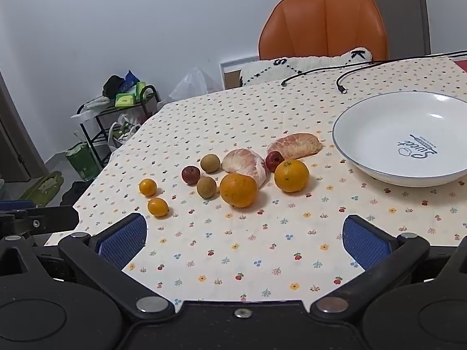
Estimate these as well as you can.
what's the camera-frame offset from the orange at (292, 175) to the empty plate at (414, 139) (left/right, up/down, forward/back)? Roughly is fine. right by 17 cm, up by 4 cm and forward by 3 cm
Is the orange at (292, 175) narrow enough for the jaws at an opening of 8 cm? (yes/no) yes
